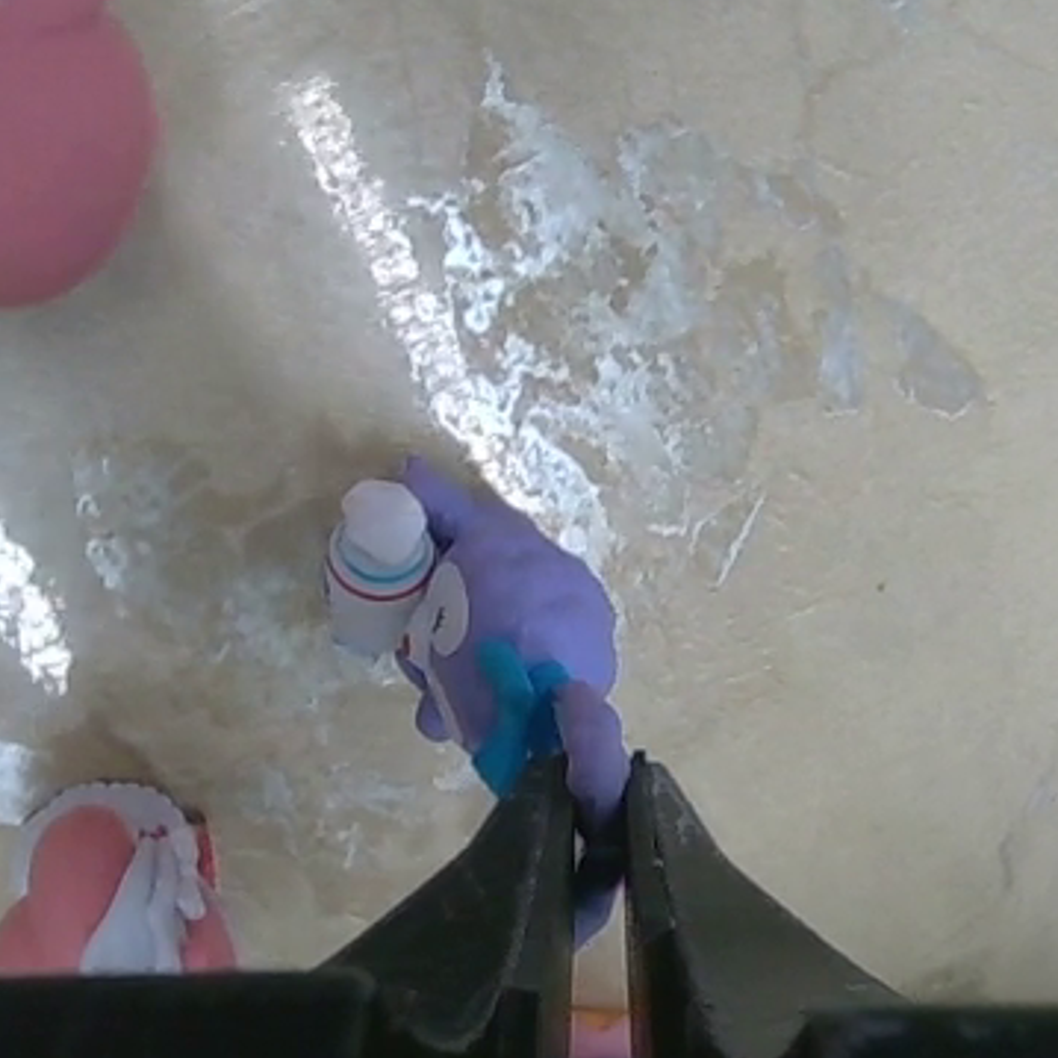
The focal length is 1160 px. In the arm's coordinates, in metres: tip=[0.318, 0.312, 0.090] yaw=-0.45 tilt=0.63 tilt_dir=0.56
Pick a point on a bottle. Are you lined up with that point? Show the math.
Bottle: at (381, 555)
Going straight down, the gripper lands at: (455, 594)
Offset right in the picture: about -0.019 m
Offset up in the picture: about 0.020 m
Picture right, in the arm's axes = (cos(yaw), sin(yaw)) = (cos(-0.45), sin(-0.45)) = (0.900, -0.435)
Picture up, in the arm's axes = (-sin(yaw), cos(yaw)) = (0.435, 0.900)
Move = offset right * picture right + offset up * picture up = -0.019 * (0.900, -0.435) + 0.020 * (0.435, 0.900) = (-0.008, 0.026) m
Target = tip + move = (0.318, 0.312) + (-0.008, 0.026) = (0.310, 0.338) m
Distance to move = sqrt((-0.008)^2 + 0.026^2) = 0.027 m
Lined up (within 0.02 m)? 0.027 >= 0.02, so no
